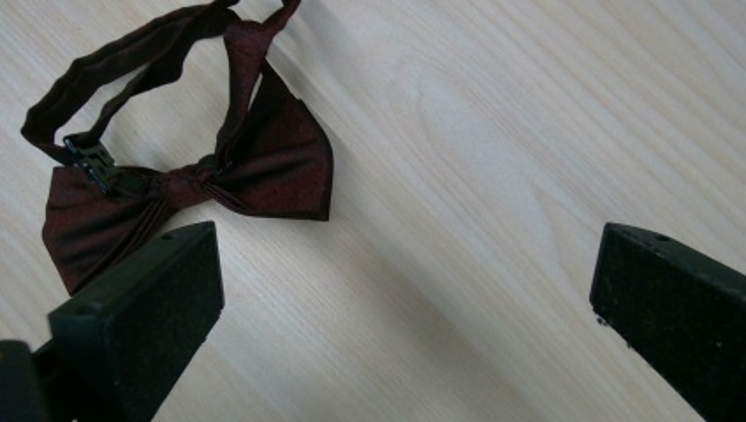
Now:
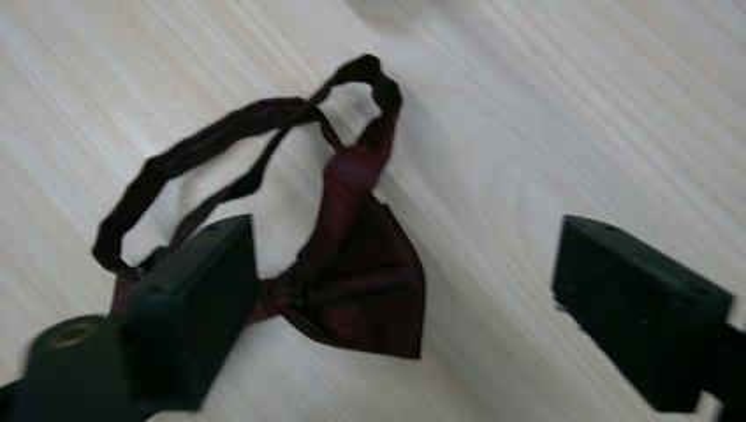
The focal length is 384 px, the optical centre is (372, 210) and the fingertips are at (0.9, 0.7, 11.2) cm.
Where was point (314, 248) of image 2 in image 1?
[227, 122]
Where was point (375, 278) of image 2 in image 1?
[287, 154]
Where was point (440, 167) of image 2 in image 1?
[349, 68]
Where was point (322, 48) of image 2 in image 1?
out of view
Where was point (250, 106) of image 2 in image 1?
[171, 13]
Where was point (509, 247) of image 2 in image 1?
[412, 134]
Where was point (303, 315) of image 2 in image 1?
[224, 189]
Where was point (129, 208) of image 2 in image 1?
[58, 101]
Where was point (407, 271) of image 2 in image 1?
[315, 147]
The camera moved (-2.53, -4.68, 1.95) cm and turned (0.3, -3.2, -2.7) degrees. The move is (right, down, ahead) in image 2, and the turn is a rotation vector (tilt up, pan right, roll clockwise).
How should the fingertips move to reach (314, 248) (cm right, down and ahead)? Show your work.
In image 1: (227, 122)
Lens distortion: small
Without the rotation = (227, 122) rotated by (-0.3, 3.2, 2.7) degrees = (255, 120)
Shift in y = 120 − 248 = -128 px
Pixels from centre = 120 − 210 = -90 px
Depth = (focal length × move down − pixels from centre × move ahead) ÷ shift = (384 × (-4.68) − (-90) × 1.95) ÷ (-128) = (-1797.12 − (-175.5)) ÷ (-128) = -1621.62 ÷ (-128) = 12.7 cm
Right of the camera = (x − centre x) × depth ÷ focal length = (314 − 372) × 12.7 ÷ 384 = -1.9 cm
Down from the camera = (y − centre y) × depth ÷ focal length = (248 − 210) × 12.7 ÷ 384 = 1.3 cm
Offset = (right, down, depth) − fingertips = (-1.9, 1.3, 12.7) − (0.9, 0.7, 11.2) = (-2.8, 0.6, 1.5) cm
Would closing now pinch that exact spot? maybe
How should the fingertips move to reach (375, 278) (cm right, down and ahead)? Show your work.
In image 1: (287, 154)
Lens distortion: small
Without the rotation = (287, 154) rotated by (-0.3, 3.2, 2.7) degrees = (312, 153)
Shift in y = 153 − 278 = -125 px
Pixels from centre = 153 − 210 = -57 px
Depth = (focal length × move down − pixels from centre × move ahead) ÷ shift = (384 × (-4.68) − (-57) × 1.95) ÷ (-125) = (-1797.12 − (-111.15)) ÷ (-125) = -1685.97 ÷ (-125) = 13.5 cm
Right of the camera = (x − centre x) × depth ÷ focal length = (375 − 372) × 13.5 ÷ 384 = 0.1 cm
Down from the camera = (y − centre y) × depth ÷ focal length = (278 − 210) × 13.5 ÷ 384 = 2.4 cm
Offset = (right, down, depth) − fingertips = (0.1, 2.4, 13.5) − (0.9, 0.7, 11.2) = (-0.8, 1.7, 2.3) cm
Would closing now pinch that exact spot? no
